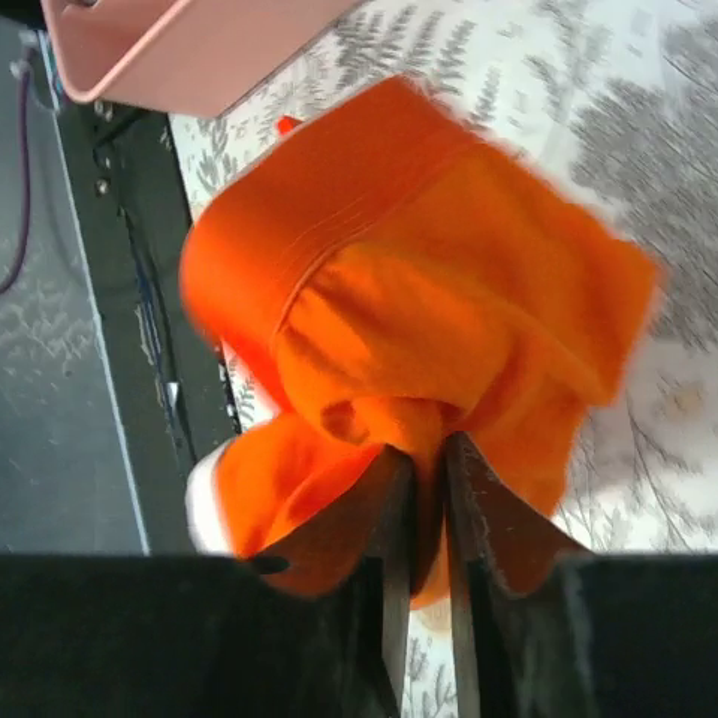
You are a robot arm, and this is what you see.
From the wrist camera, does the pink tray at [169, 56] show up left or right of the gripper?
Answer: left
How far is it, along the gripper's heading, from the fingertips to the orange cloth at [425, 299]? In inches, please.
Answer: ~0.5 inches
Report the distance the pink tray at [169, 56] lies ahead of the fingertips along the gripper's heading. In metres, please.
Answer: ~0.251 metres
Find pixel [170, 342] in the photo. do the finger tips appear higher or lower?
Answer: lower
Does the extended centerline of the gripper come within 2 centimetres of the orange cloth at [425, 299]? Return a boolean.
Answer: false
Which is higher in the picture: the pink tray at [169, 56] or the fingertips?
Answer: the pink tray at [169, 56]
